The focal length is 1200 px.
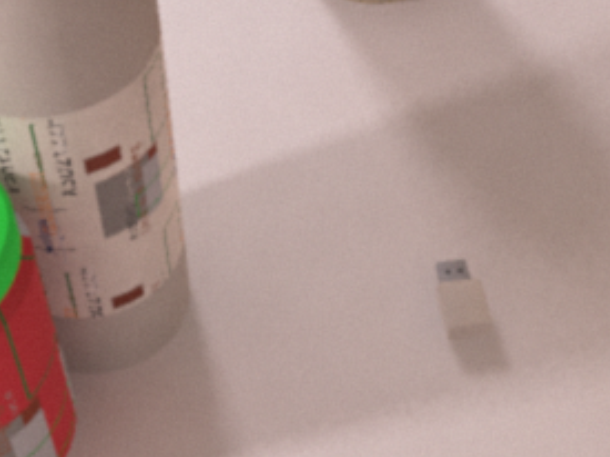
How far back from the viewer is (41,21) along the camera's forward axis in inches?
13.13

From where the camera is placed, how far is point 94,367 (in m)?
0.476

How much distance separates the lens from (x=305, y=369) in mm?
483

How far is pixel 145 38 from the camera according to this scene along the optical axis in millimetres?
369
